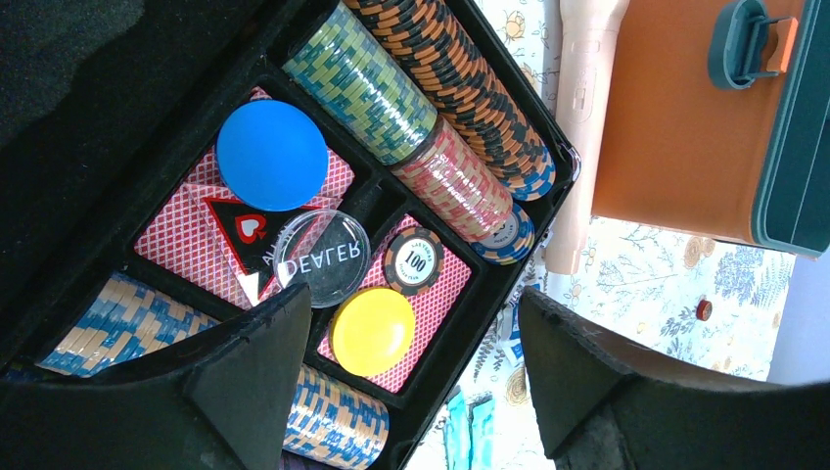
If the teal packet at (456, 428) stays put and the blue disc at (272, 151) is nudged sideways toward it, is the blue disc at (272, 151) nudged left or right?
right
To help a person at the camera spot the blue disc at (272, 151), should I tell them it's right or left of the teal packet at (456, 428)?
left
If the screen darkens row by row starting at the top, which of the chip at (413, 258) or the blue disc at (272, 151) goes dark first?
the blue disc
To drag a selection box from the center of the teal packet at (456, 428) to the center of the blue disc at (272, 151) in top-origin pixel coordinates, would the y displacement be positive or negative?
negative
